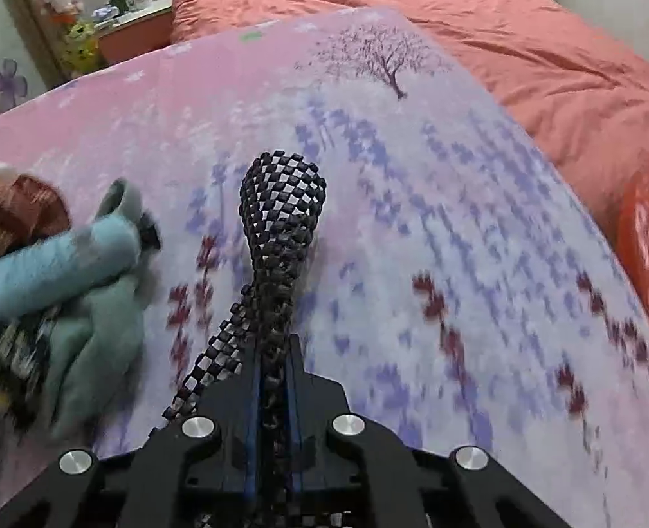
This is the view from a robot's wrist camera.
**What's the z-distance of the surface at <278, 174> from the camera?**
roughly 14.6cm

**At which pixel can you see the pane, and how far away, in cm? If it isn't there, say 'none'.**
none

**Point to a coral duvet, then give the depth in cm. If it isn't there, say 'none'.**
<467, 20>, 92.1cm

